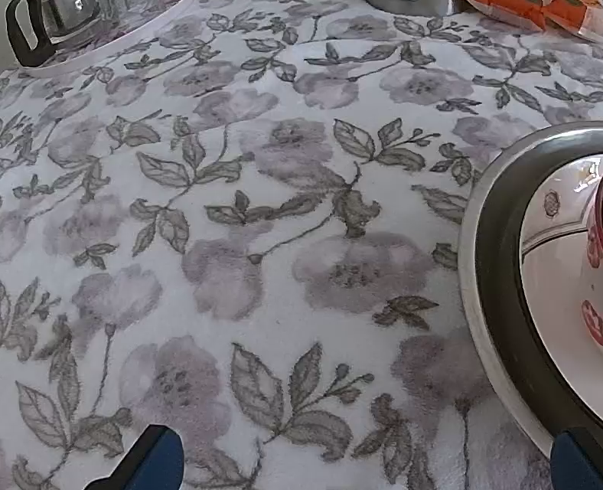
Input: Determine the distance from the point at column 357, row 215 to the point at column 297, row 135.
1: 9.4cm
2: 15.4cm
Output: 1
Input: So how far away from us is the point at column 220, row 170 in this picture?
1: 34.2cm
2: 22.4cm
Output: 1
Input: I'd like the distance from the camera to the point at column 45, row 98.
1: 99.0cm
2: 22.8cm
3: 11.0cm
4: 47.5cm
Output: 4
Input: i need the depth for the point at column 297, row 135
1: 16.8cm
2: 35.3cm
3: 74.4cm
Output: 2
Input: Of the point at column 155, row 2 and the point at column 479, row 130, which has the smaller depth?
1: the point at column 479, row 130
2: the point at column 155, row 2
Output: 1
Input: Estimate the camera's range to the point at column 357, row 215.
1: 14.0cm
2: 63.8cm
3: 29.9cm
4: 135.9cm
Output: 3
